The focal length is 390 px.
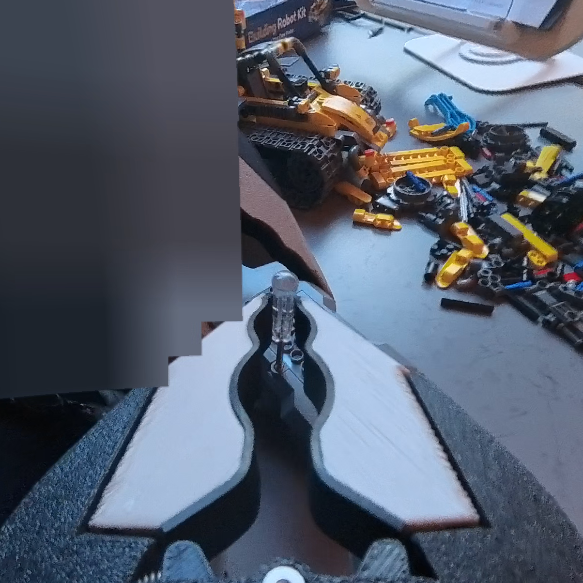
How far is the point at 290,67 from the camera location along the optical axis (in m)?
0.611

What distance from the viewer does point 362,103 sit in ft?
1.271

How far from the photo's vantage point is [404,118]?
1.538 feet

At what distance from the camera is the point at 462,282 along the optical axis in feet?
0.858

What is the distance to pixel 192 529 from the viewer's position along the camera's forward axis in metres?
0.060

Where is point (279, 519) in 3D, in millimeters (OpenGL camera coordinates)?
(-6, -102, -161)

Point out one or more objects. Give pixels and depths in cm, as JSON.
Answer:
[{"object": "screwdriver", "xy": [282, 313], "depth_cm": 13.6}, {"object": "yellow tracked model", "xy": [314, 127], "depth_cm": 33.6}, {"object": "kit box", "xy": [284, 16], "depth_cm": 63.6}, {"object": "block", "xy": [292, 378], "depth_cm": 16.7}]

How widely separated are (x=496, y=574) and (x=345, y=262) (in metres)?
0.245

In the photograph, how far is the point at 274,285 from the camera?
0.431ft

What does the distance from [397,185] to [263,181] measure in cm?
16.0

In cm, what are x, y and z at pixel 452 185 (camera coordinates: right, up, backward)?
(13.9, 8.8, -35.5)

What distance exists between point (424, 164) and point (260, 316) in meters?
0.305

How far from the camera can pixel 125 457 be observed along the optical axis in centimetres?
7.1

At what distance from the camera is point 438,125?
0.432m
